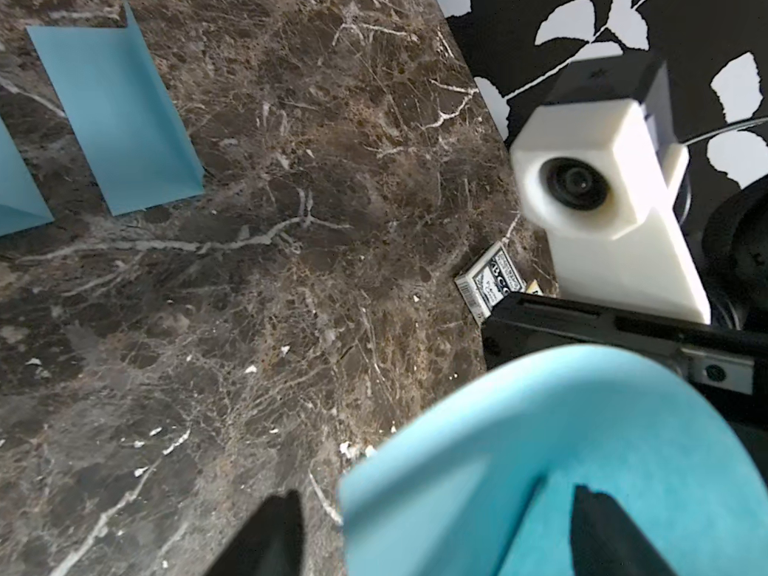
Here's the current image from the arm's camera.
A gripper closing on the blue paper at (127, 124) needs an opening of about 0.063 metres.
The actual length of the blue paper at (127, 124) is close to 0.119 metres.
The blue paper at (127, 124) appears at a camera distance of 0.322 metres.
